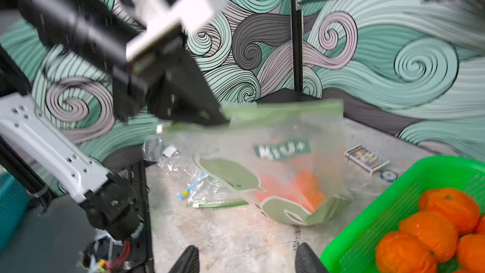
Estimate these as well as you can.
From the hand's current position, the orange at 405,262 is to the right.
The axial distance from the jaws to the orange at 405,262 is 11.3 centimeters.
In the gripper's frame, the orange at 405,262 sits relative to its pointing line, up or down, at 17.3 centimeters down.
